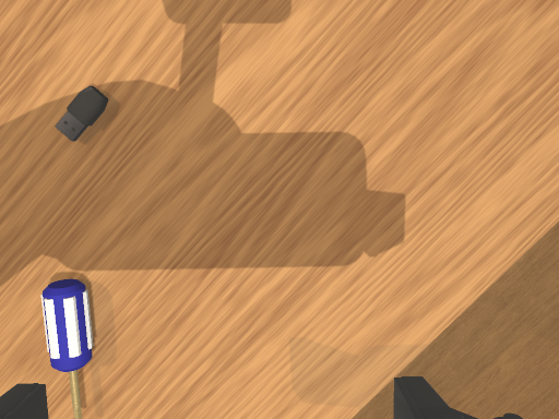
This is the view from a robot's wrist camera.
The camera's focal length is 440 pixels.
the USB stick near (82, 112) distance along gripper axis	10.9 cm
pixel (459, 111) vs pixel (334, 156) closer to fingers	Pixel (334, 156)
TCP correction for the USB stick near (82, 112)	Left: 8.5 cm; up: 10.1 cm
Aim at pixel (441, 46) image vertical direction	Up
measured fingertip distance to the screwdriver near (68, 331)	14.2 cm
